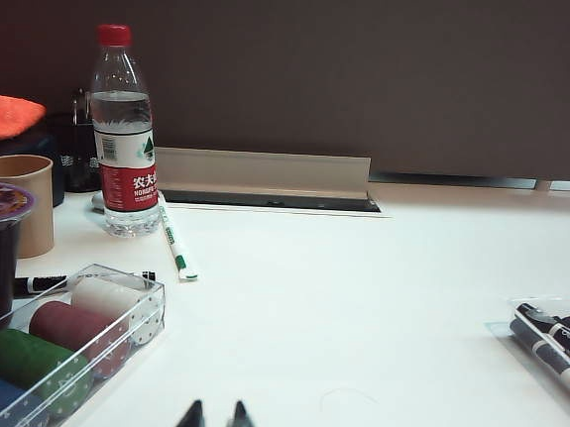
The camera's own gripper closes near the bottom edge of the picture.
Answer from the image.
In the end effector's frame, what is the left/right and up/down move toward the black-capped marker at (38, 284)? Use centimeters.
To line the gripper up with the black-capped marker at (38, 284) in its own frame, it should move 20cm to the left and 16cm down.
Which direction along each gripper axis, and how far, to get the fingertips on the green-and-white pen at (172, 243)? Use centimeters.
Move 10cm to the left, 18cm down and 38cm forward.
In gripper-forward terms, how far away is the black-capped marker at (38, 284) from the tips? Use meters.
About 0.27m.
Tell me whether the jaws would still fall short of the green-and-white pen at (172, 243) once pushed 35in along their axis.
No.
